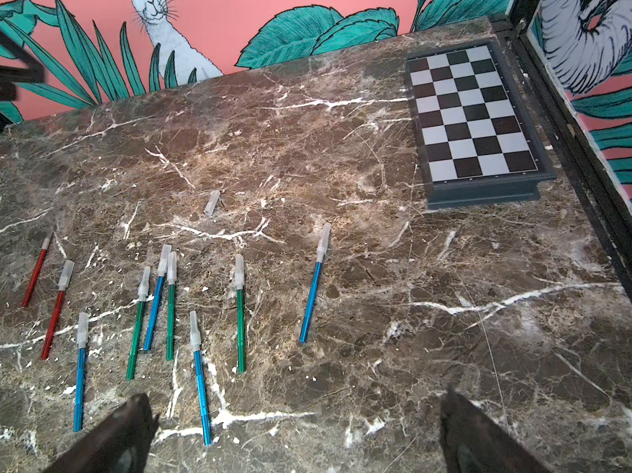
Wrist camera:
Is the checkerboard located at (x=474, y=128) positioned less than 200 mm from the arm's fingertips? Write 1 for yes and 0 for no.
0

